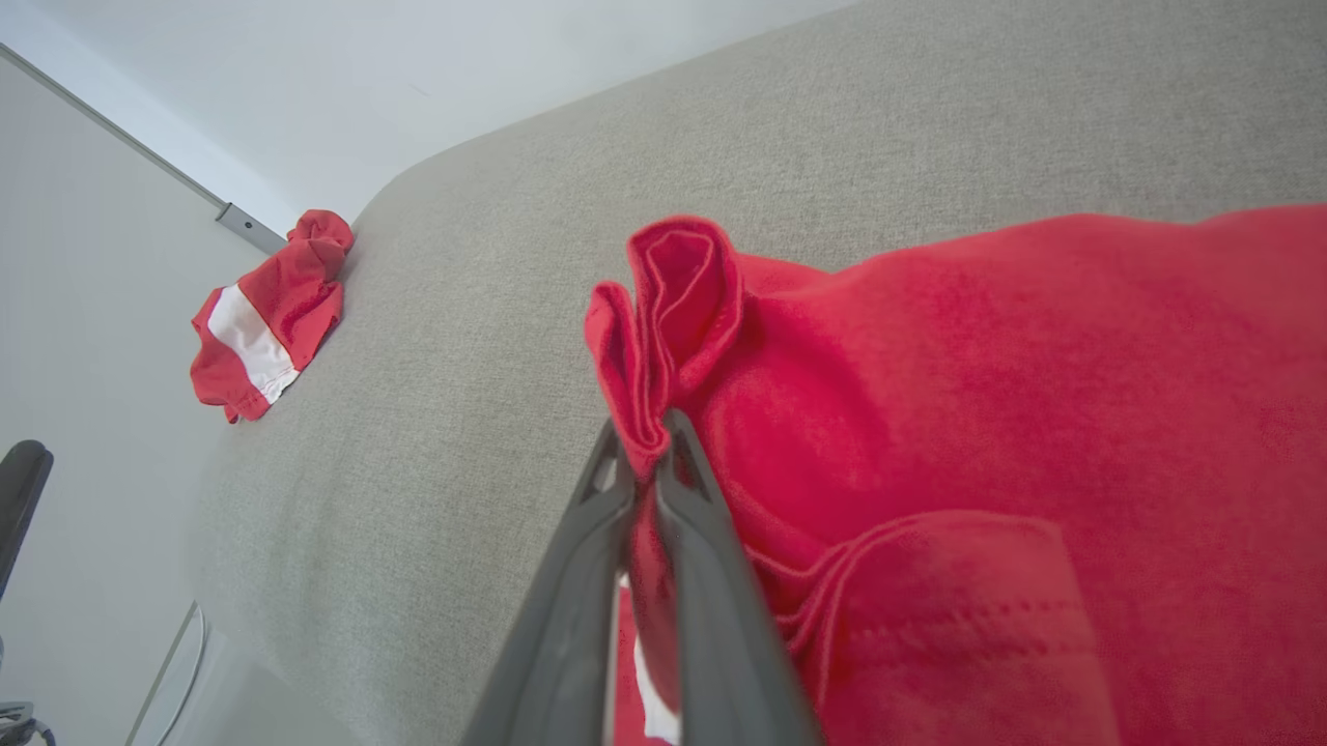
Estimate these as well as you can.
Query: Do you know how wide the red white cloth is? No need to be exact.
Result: 9cm
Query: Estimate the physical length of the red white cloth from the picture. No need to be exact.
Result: 22cm
